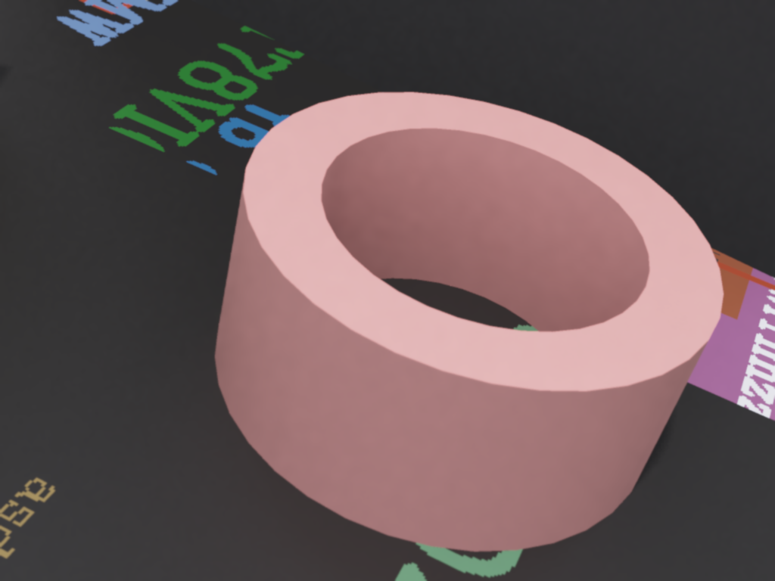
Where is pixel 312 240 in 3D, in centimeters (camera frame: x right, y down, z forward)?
(-1.6, -1.0, 24.5)

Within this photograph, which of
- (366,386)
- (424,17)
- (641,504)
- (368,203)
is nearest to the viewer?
(366,386)

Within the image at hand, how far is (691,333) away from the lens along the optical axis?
0.248 m

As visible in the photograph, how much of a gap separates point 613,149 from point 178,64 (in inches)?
5.64

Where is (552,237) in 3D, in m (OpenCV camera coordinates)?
(0.042, -0.014, 0.304)

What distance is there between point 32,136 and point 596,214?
0.161 m

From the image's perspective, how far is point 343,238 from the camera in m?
0.301

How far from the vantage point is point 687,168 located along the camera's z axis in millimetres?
362

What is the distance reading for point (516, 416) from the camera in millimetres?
228

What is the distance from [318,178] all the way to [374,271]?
0.192ft

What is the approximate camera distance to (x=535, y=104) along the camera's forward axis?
377 mm

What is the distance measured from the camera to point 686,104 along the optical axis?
1.156ft

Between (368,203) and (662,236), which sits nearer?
(662,236)

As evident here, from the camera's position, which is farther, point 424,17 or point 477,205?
point 424,17

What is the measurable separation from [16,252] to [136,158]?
0.184ft

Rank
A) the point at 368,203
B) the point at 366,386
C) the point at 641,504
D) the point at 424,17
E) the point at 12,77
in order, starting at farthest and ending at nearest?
the point at 424,17 > the point at 12,77 > the point at 368,203 > the point at 641,504 > the point at 366,386

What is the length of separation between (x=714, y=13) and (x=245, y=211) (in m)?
0.163

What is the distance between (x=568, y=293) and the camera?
1.000ft

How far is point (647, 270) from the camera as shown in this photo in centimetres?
26.6

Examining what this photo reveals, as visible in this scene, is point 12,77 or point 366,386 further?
point 12,77

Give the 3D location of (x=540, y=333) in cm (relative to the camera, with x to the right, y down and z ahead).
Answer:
(3.1, 0.9, 23.7)

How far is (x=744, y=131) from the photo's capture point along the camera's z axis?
34.7cm

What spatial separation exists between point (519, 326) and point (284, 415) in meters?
0.091
